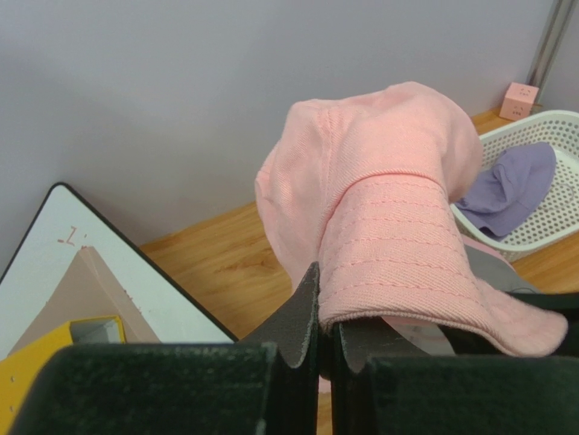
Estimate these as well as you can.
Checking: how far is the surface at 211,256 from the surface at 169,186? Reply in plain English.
The straight-line distance between the surface at 211,256 and the surface at 169,186 is 14.9 centimeters.
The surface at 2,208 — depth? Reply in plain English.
Seen from the camera, the surface at 2,208 lies at a depth of 65.0 centimeters.
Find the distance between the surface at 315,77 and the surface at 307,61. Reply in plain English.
As the crow flies, the surface at 315,77 to the surface at 307,61 is 3.3 centimeters.
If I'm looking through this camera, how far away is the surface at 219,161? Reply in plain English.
The surface at 219,161 appears at a camera distance of 72.3 centimeters.
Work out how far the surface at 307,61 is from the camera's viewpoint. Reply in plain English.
Measured from the camera, the surface at 307,61 is 63.7 centimeters away.
